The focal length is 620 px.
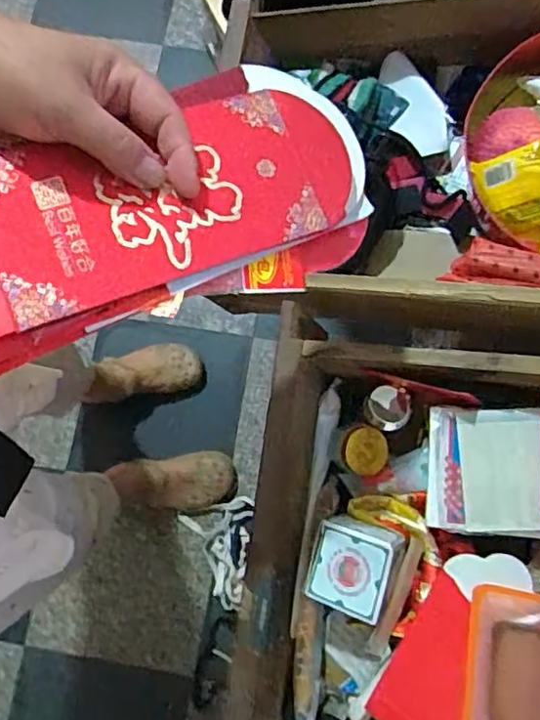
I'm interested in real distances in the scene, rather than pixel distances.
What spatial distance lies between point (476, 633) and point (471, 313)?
0.254 metres

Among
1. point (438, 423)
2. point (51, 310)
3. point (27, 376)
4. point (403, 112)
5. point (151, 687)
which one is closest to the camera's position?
point (51, 310)

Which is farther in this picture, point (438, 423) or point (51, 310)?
point (438, 423)

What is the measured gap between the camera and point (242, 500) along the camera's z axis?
115.7 cm

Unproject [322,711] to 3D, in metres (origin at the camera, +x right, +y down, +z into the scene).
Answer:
(0.043, 0.280, 0.515)

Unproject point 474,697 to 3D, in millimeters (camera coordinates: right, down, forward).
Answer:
(145, 237, 450)

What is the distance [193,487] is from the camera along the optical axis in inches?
44.08

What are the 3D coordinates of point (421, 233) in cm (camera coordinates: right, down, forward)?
(14.1, -11.7, 56.6)

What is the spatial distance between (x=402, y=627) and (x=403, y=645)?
12mm

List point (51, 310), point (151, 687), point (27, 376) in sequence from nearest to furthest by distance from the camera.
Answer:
point (51, 310) < point (27, 376) < point (151, 687)

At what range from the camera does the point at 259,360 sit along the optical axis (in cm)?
120.7

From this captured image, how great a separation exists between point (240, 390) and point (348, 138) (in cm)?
90.2

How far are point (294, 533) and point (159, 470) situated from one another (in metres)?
0.648

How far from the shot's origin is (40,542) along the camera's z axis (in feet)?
1.397

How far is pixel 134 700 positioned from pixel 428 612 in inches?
33.79

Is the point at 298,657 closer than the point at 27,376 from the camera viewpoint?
No

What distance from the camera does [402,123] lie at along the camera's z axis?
581mm

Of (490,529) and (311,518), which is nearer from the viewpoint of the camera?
(490,529)

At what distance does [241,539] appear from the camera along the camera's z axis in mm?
1151

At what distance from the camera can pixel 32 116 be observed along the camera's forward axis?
284 millimetres

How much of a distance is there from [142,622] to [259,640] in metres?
0.768

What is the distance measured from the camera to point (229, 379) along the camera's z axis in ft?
4.028

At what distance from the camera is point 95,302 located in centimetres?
29.9
